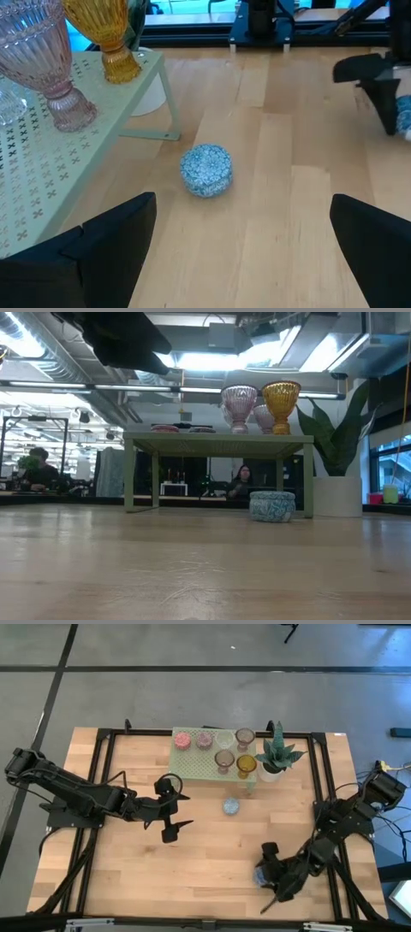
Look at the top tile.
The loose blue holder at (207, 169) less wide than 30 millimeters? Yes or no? No
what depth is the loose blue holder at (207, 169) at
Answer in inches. ~12.6 inches
